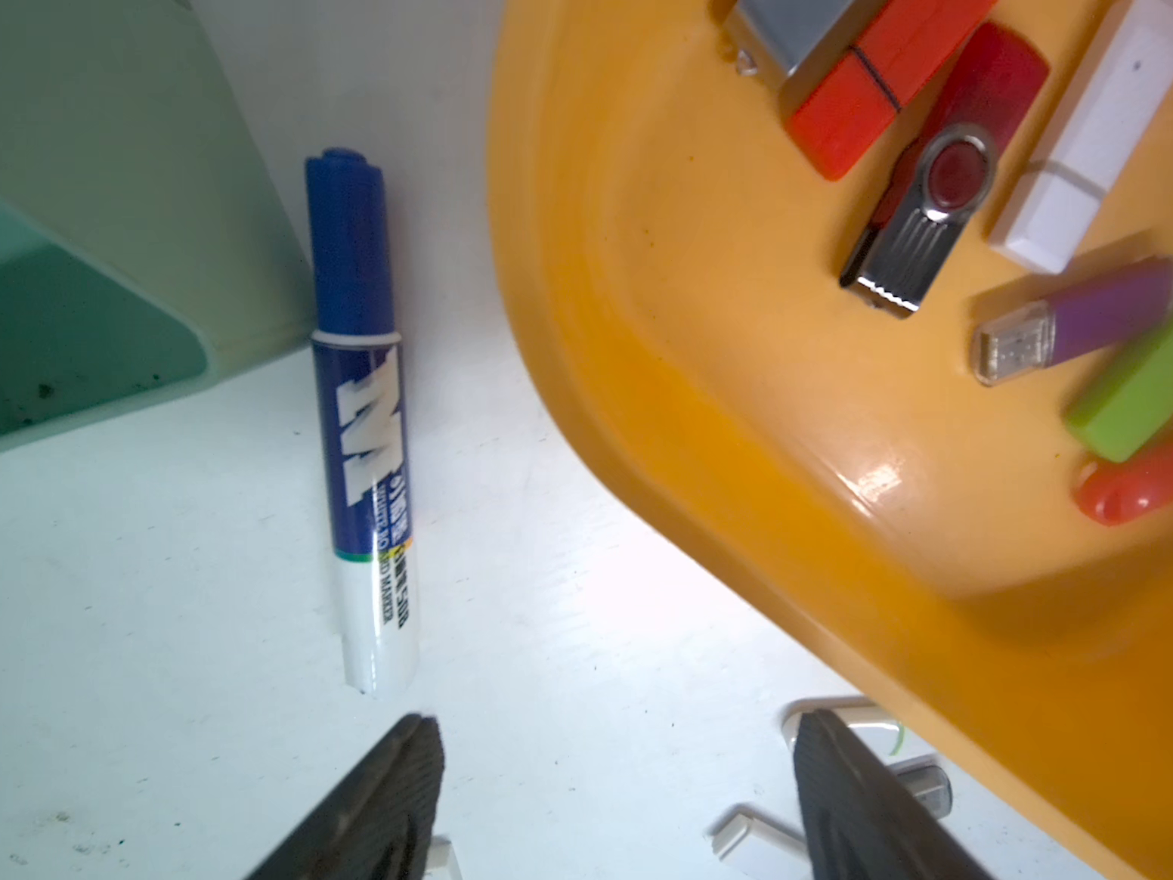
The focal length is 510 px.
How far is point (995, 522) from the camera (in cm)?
15.1
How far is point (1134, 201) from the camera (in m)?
0.122
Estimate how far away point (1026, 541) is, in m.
0.154
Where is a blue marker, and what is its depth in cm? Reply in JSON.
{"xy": [356, 342], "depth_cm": 10.9}
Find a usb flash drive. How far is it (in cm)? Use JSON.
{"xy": [1107, 310], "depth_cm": 12.3}
